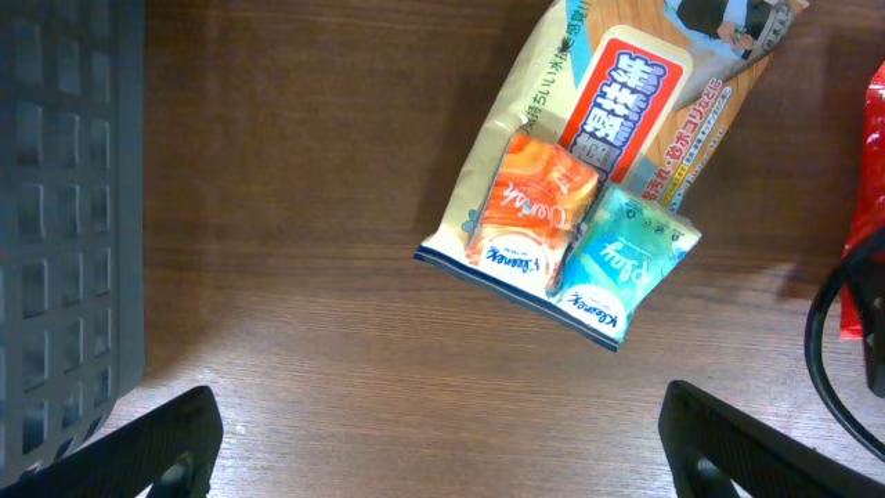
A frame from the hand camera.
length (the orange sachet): 7.7 centimeters.
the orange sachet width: 5.0 centimeters.
